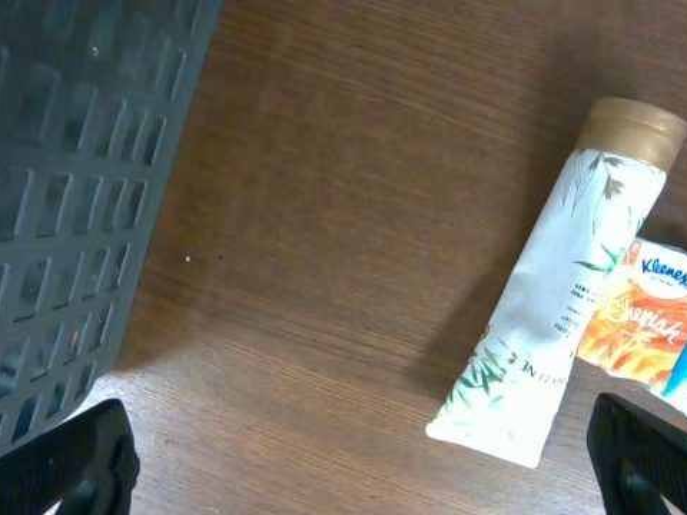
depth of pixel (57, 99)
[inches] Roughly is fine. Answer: 7 inches.
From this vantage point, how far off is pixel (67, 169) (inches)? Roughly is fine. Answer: 8 inches.
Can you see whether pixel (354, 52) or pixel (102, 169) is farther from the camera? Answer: Pixel (354, 52).
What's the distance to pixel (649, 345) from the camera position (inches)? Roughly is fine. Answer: 10 inches.
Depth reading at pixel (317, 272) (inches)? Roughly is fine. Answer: 12 inches.
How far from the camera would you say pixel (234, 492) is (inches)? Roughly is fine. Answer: 13 inches.
